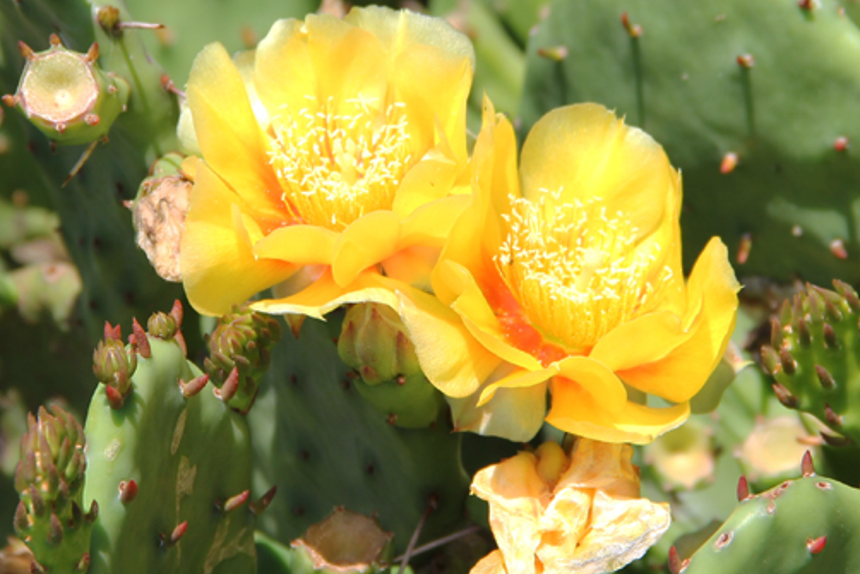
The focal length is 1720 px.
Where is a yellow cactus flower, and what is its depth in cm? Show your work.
Pixel: (571, 287)
Edges: (567, 430), (578, 105)
Apparent size = sqrt((578 - 567)**2 + (430 - 105)**2) = 325 px
Physical size ~ 6.4 cm
Depth = focal length * physical size / apparent size = 1720 * 6.4 / 325 = 33.9 cm
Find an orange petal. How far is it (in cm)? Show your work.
Pixel: (232, 132)
Edges: (201, 52), (268, 221)
Apparent size = sqrt((268 - 201)**2 + (221 - 52)**2) = 182 px
Physical size ~ 3.6 cm
Depth = focal length * physical size / apparent size = 1720 * 3.6 / 182 = 34.0 cm
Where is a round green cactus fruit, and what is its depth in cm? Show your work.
Pixel: (69, 93)
Edges: (23, 71), (117, 115)
Apparent size = sqrt((117 - 23)**2 + (115 - 71)**2) = 104 px
Physical size ~ 2.1 cm
Depth = focal length * physical size / apparent size = 1720 * 2.1 / 104 = 34.7 cm
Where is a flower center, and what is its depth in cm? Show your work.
Pixel: (576, 268)
Edges: (504, 218), (645, 305)
Apparent size = sqrt((645 - 504)**2 + (305 - 218)**2) = 166 px
Physical size ~ 3.3 cm
Depth = focal length * physical size / apparent size = 1720 * 3.3 / 166 = 34.2 cm
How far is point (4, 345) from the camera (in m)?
0.449
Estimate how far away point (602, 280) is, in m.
0.340
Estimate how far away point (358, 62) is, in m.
0.348
